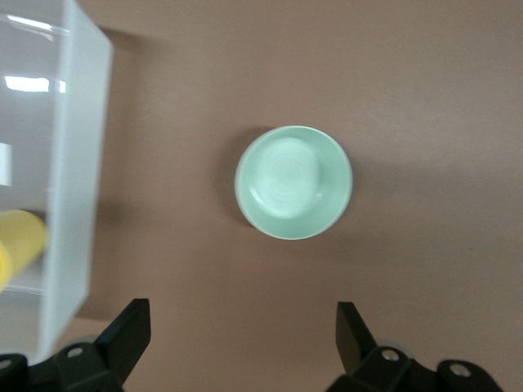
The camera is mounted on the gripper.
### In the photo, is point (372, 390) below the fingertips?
yes

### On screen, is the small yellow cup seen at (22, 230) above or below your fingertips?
above

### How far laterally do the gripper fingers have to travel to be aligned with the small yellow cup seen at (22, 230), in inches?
left by 9.1 inches

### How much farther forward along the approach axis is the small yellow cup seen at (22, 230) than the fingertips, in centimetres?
15.0 centimetres

